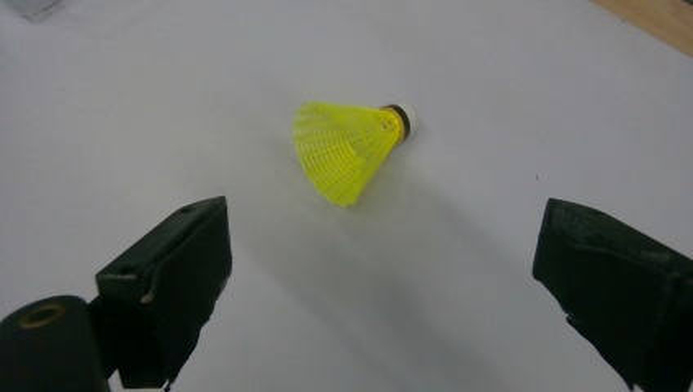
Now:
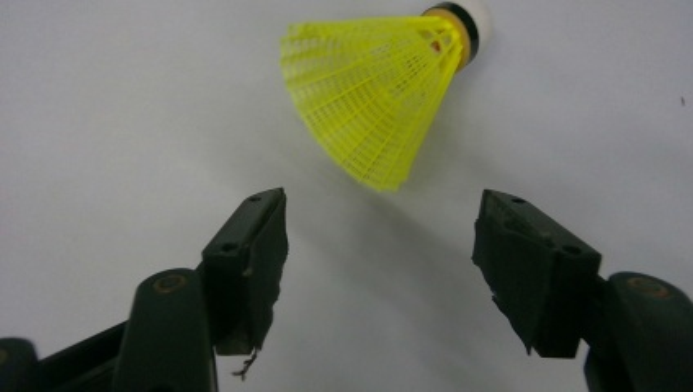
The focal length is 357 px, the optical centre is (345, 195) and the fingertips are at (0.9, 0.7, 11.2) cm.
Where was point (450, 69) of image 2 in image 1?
[391, 140]
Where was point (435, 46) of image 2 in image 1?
[384, 127]
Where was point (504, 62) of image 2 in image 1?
[428, 143]
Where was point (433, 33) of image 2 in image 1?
[383, 119]
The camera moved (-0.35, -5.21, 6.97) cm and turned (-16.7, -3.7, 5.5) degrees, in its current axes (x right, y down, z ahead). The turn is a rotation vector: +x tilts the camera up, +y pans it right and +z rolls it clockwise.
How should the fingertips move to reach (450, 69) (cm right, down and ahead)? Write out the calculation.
In image 1: (391, 140)
Lens distortion: small
Corrected for the turn = (391, 140) rotated by (16.7, 3.7, -5.5) degrees = (409, 18)
Parallax in y = 18 - 69 = -51 px
Pixels from centre = 18 - 195 = -177 px
Depth = (focal length × move down - pixels from centre × move ahead) / parallax = (357 × (-5.21) - (-177) × 6.97) / (-51) = (-1859.97 - (-1233.69)) / (-51) = -626.28 / (-51) = 12.3 cm
Right of the camera = (x - centre x) × depth / focal length = (450 - 345) × 12.3 / 357 = 3.6 cm
Down from the camera = (y - centre y) × depth / focal length = (69 - 195) × 12.3 / 357 = -4.3 cm
Offset = (right, down, depth) - fingertips = (3.6, -4.3, 12.3) - (0.9, 0.7, 11.2) = (2.7, -5.0, 1.1) cm
Between the fingers? no
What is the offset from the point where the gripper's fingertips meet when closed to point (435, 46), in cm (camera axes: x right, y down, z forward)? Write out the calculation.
In image 1: (384, 127)
Lens distortion: small
Corrected for the turn = (384, 127) rotated by (16.7, 3.7, -5.5) degrees = (400, 3)
Parallax in y = 3 - 46 = -43 px
Pixels from centre = 3 - 195 = -192 px
Depth = (focal length × move down - pixels from centre × move ahead) / parallax = (357 × (-5.21) - (-192) × 6.97) / (-43) = (-1859.97 - (-1338.24)) / (-43) = -521.73 / (-43) = 12.1 cm
Right of the camera = (x - centre x) × depth / focal length = (435 - 345) × 12.1 / 357 = 3.1 cm
Down from the camera = (y - centre y) × depth / focal length = (46 - 195) × 12.1 / 357 = -5.1 cm
Offset = (right, down, depth) - fingertips = (3.1, -5.1, 12.1) - (0.9, 0.7, 11.2) = (2.2, -5.8, 0.9) cm
Between the fingers? no
